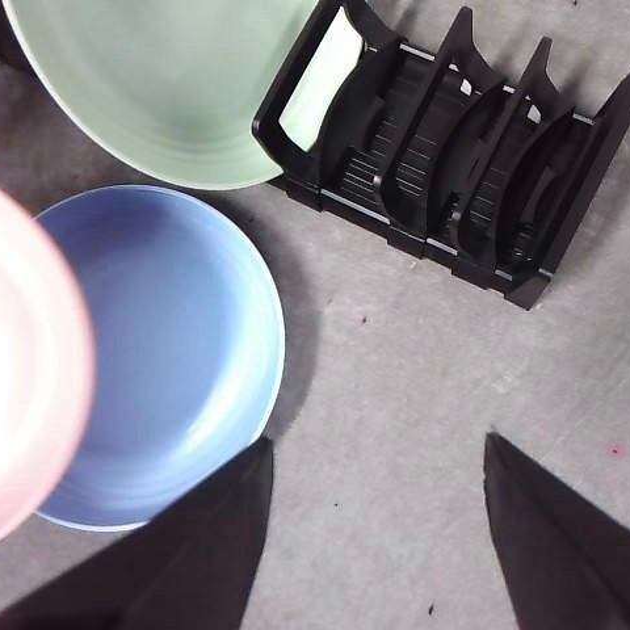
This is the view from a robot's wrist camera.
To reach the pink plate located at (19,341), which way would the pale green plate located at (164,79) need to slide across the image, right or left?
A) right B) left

B)

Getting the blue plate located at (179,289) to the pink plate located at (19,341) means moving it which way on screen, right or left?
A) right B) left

B)

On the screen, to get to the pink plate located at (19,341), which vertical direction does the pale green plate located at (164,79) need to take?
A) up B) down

B)

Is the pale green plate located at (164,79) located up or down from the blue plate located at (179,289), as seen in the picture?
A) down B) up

B)

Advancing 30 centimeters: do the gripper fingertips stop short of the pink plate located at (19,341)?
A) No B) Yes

A)

